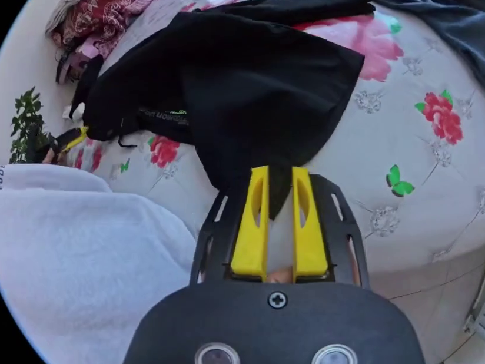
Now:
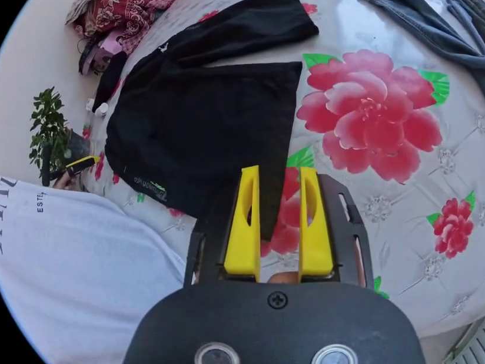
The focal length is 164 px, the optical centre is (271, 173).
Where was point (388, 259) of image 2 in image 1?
[396, 144]
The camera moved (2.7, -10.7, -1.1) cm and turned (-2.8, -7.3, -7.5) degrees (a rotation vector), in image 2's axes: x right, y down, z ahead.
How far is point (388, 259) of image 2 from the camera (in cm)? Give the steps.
In image 1: (396, 144)
Lens distortion: too large to triangulate
Depth: about 13.1 cm
